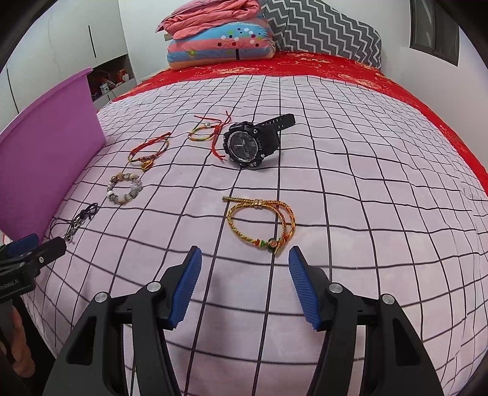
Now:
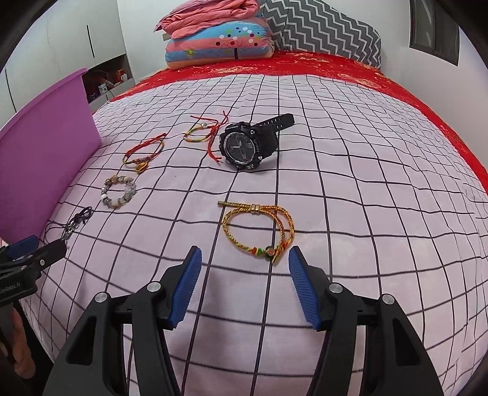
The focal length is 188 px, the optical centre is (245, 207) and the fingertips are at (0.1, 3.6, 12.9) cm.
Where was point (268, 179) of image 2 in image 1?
[270, 176]
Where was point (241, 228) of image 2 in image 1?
[245, 221]
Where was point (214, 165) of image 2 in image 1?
[218, 162]
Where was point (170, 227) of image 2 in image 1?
[176, 221]
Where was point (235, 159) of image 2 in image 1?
[239, 157]
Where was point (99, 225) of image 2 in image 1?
[105, 221]
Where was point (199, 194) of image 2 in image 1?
[204, 190]
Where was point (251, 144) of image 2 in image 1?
[254, 142]
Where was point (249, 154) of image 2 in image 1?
[251, 152]
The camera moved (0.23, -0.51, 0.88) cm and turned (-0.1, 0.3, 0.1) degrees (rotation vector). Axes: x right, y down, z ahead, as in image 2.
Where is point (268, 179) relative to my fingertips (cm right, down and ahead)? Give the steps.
Same point in image 1: (270, 176)
Lens distortion: small
Without the rotation = (270, 176) rotated by (0.1, -0.3, -0.1) degrees = (269, 176)
Disparity in y = 176 - 179 = -3 px, too small to triangulate
Depth by eye ≈ 19.6 cm
Right of the camera = (x - centre x) * depth / focal length = (268 - 245) * 19.6 / 188 = 2.4 cm
Down from the camera = (y - centre y) * depth / focal length = (179 - 207) * 19.6 / 188 = -2.9 cm
Offset = (right, down, depth) - fingertips = (2.4, -2.9, 19.6) - (0.1, 3.6, 12.9) = (2.3, -6.5, 6.7) cm
Between the fingers? no
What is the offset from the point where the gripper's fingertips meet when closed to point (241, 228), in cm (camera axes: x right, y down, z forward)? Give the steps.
Same point in image 1: (245, 221)
Lens distortion: small
Without the rotation = (245, 221) rotated by (0.1, -0.3, -0.1) degrees = (244, 221)
Disparity in y = 221 - 228 = -7 px, too small to triangulate
Depth by eye ≈ 16.1 cm
Right of the camera = (x - centre x) * depth / focal length = (241 - 245) * 16.1 / 188 = -0.3 cm
Down from the camera = (y - centre y) * depth / focal length = (228 - 207) * 16.1 / 188 = 1.8 cm
Offset = (right, down, depth) - fingertips = (-0.3, 1.8, 16.1) - (0.1, 3.6, 12.9) = (-0.4, -1.8, 3.2) cm
Between the fingers? no
